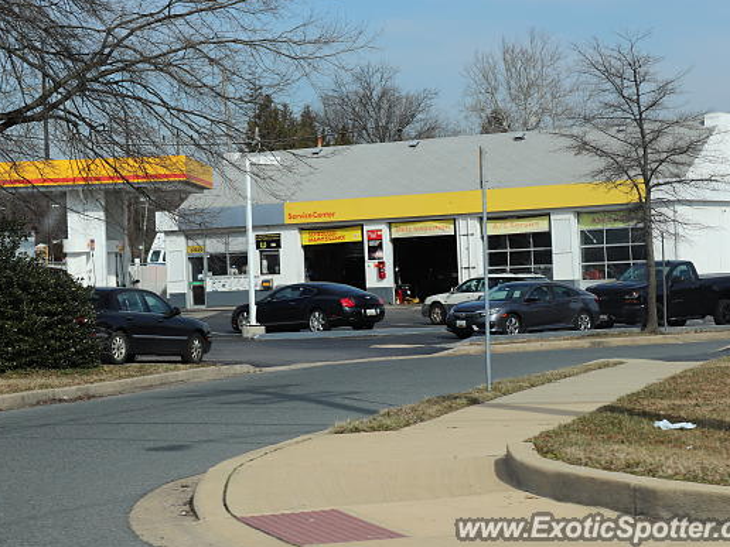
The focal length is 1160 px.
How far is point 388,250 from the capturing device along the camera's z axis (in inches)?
1952

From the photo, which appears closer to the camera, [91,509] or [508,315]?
[91,509]

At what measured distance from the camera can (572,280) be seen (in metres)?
47.0

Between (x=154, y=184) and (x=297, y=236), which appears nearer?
(x=154, y=184)

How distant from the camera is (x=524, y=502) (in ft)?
26.2

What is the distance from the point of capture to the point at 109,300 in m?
23.0

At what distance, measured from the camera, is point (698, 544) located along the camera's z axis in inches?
259

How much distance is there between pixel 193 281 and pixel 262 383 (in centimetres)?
3410

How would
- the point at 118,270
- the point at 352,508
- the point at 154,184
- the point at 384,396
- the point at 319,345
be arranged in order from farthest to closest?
the point at 118,270 → the point at 319,345 → the point at 154,184 → the point at 384,396 → the point at 352,508

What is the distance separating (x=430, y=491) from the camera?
876cm

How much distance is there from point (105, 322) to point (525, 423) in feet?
42.6

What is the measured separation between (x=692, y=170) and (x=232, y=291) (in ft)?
66.8

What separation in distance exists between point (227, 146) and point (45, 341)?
5.16m

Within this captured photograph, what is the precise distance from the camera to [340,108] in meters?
76.2

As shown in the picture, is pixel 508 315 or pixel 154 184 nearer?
pixel 154 184

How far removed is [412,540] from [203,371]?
14.3m

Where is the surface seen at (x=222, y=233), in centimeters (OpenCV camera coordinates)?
(-632, -176, 5139)

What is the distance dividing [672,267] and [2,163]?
18023 millimetres

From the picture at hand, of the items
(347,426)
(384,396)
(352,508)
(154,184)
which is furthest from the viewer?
(154,184)

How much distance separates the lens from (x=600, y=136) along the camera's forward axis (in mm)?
47131

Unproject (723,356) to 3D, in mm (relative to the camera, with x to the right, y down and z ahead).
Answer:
(5855, 1363, 19035)

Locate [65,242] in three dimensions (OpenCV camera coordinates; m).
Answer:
(-11.94, -1.24, 46.01)

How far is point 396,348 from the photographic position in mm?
27296
